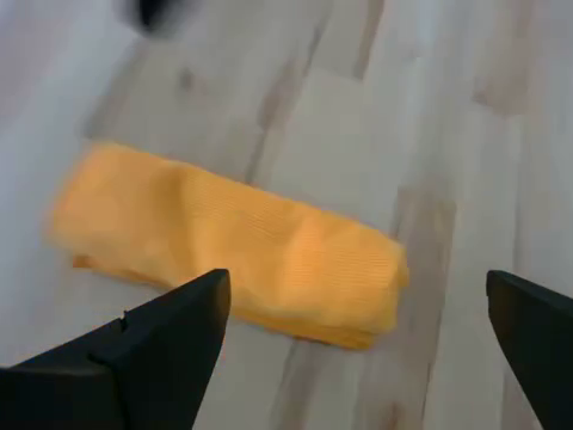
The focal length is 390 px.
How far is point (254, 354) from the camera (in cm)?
22.3
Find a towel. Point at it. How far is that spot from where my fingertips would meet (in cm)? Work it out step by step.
Where the fingertips would meet: at (360, 286), depth ≈ 11.0 cm
Towel: at (158, 221), depth ≈ 20.5 cm
Forward = object depth - fingertip depth = 20.5 - 11.0 = 9.5 cm
Right of the fingertips ≈ -9.9 cm
Down from the fingertips ≈ -1.8 cm
Total distance = √(forward² + right² + down²) = √(9.5² + (-9.9)² + (-1.8)²) = 13.8 cm
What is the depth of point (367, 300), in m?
0.202
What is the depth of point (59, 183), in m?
0.242
